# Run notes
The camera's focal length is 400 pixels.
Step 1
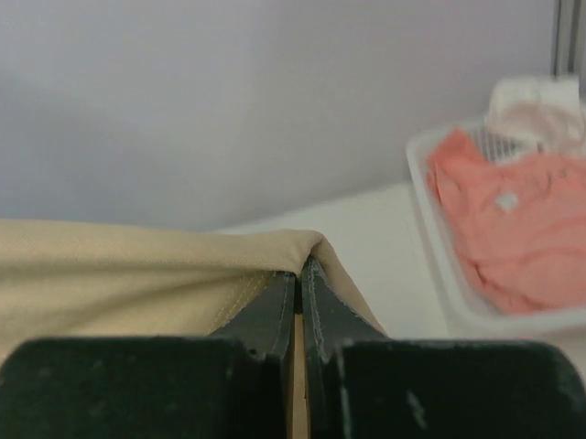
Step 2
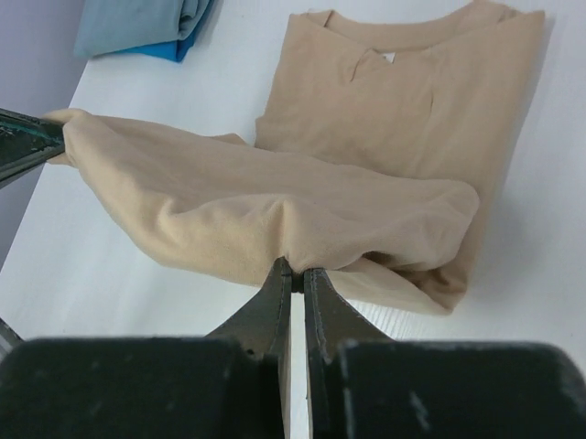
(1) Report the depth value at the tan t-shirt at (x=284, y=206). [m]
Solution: 0.149 meters
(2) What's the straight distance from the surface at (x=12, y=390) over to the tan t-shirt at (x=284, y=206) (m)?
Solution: 0.120 meters
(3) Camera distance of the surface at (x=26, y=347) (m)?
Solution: 0.035 meters
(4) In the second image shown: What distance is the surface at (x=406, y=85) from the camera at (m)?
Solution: 0.362 meters
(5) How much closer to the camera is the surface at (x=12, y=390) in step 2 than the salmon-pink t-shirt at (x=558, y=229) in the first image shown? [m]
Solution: 0.424 meters
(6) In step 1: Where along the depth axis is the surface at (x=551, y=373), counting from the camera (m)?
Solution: 0.032 meters
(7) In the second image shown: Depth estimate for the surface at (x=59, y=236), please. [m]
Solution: 0.606 meters
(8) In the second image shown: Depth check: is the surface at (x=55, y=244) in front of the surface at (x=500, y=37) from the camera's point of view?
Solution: no
